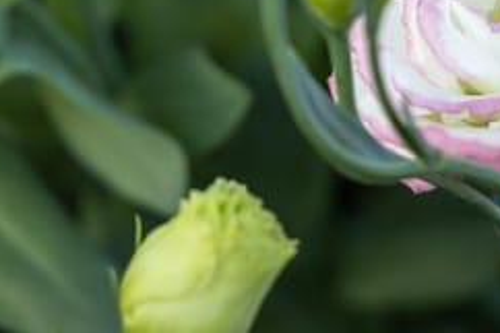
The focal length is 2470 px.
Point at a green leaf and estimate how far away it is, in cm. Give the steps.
Position in the image: (100, 129)
Opposite edges: (7, 46), (178, 199)
Size in pixels = √((178 - 7)² + (199 - 46)²) = 229 px
Real size ≈ 5.7 cm
Distance from the camera = focal length · real size / size in pixels = 2470 · 5.7 / 229 = 61.5 cm
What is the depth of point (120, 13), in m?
0.700
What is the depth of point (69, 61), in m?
0.630
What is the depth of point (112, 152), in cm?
61.3
